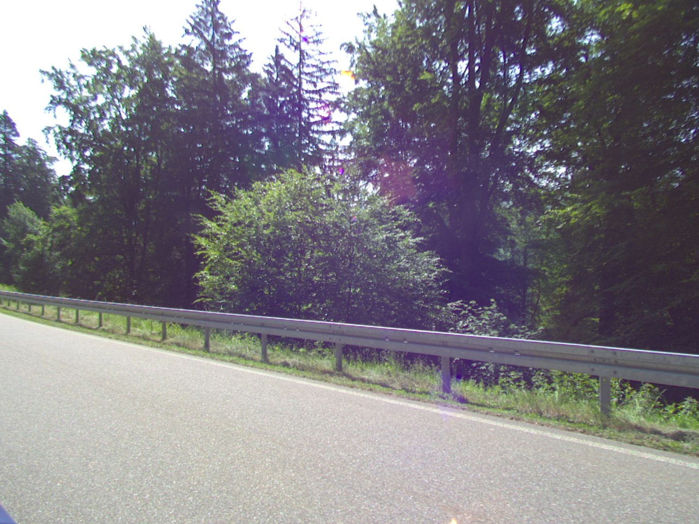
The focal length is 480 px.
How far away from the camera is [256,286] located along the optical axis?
1696cm

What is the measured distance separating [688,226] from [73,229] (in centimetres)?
4672

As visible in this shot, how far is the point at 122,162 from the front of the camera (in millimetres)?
45382

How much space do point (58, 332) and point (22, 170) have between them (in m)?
81.4

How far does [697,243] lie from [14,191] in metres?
92.6

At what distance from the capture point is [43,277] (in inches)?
1300

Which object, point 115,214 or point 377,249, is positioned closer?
point 377,249

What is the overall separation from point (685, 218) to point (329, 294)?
33.9 feet

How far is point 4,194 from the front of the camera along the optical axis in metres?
79.7

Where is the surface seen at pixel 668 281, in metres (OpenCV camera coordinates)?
(8.59, 0.52, 12.62)

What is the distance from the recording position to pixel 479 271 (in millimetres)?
25458

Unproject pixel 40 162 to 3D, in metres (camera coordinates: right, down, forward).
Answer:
(-51.31, -16.09, 81.62)

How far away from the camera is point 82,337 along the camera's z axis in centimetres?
1239

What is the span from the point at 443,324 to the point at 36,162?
87775 millimetres

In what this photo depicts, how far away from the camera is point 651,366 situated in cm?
1479

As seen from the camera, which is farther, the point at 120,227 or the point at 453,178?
the point at 120,227

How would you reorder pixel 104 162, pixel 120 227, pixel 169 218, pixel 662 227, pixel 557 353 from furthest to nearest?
pixel 120 227
pixel 104 162
pixel 169 218
pixel 557 353
pixel 662 227

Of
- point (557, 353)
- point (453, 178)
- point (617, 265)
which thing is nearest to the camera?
point (557, 353)

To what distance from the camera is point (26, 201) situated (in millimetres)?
78132

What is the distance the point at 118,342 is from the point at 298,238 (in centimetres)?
803

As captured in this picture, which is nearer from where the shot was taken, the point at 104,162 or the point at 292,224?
the point at 292,224

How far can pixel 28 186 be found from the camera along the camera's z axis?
266 ft

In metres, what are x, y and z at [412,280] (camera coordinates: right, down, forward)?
(2.47, 0.71, 18.61)
